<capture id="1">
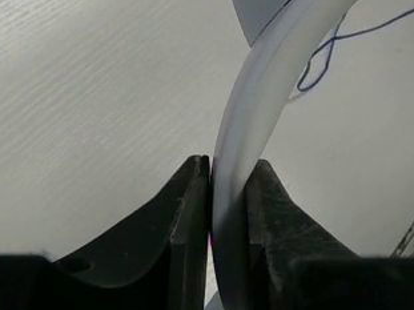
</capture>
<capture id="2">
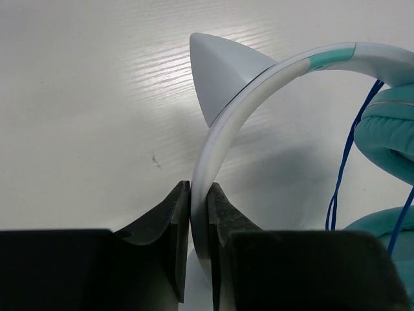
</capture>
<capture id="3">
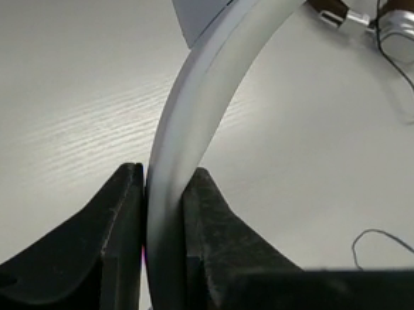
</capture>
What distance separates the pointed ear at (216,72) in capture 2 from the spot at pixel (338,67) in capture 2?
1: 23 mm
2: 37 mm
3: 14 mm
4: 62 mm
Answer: 4
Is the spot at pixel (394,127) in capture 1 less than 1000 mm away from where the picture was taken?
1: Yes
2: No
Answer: 1
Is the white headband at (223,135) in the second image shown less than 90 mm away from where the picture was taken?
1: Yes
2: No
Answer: 2
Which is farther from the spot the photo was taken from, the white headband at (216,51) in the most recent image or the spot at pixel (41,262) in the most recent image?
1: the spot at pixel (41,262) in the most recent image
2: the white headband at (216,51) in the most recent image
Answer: 2
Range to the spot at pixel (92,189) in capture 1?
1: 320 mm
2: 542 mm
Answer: 1
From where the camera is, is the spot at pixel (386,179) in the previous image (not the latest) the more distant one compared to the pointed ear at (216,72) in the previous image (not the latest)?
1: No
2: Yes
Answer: 2
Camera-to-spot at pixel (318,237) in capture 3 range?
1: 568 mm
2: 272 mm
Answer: 1
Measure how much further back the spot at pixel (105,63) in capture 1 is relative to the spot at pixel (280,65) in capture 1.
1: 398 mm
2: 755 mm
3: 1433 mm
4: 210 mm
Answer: 4
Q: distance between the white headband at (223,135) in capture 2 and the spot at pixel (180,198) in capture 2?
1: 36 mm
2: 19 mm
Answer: 1
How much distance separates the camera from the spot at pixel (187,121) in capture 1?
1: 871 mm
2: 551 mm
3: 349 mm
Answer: 3
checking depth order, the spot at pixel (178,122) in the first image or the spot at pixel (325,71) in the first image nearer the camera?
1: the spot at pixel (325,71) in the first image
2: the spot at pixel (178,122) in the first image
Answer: 2
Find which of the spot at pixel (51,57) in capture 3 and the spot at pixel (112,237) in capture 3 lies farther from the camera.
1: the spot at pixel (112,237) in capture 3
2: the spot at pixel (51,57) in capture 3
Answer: 2
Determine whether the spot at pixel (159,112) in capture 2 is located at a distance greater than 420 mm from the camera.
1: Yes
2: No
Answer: 2
